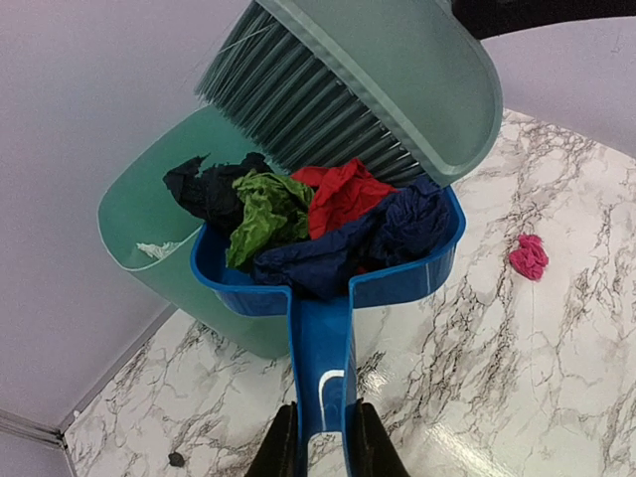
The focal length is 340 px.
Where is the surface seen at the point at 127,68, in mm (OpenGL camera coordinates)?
(-263, 237, -354)

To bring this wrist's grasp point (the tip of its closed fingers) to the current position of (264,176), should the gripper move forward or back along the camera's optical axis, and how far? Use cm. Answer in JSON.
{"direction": "forward", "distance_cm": 4.3}

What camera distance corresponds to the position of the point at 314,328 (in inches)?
3.97

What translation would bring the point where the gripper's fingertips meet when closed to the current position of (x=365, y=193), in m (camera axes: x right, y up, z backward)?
(0.016, 0.074, -0.042)

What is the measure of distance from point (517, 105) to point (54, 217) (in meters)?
0.89

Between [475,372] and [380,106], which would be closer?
[380,106]

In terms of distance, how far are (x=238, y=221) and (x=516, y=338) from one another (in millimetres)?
366

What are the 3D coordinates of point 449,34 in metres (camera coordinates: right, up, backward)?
(0.045, 0.076, -0.099)

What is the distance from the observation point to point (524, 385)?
1.043ft

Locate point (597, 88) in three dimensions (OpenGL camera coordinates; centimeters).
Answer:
(51.2, 29.2, -43.5)

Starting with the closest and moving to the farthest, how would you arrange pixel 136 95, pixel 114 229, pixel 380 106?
pixel 380 106
pixel 114 229
pixel 136 95

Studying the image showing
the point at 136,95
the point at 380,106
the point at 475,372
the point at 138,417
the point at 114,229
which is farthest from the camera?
the point at 138,417

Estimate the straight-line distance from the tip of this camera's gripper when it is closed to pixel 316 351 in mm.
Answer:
22

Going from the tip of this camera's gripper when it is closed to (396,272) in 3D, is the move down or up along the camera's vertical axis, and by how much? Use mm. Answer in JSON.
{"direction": "up", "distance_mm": 45}

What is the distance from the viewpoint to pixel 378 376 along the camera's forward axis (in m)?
0.38

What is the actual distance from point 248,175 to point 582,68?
66.3 centimetres

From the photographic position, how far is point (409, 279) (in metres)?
0.11

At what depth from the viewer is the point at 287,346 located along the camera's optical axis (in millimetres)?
410

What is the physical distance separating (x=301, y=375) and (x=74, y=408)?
697 millimetres

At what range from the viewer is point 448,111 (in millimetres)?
124

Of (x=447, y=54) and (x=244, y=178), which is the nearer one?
(x=447, y=54)

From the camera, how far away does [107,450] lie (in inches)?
16.21

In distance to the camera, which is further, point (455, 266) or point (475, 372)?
point (455, 266)

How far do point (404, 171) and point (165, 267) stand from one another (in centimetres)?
18.5

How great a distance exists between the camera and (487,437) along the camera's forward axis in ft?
0.98

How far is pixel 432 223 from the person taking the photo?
0.351 feet

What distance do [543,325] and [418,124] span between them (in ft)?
1.15
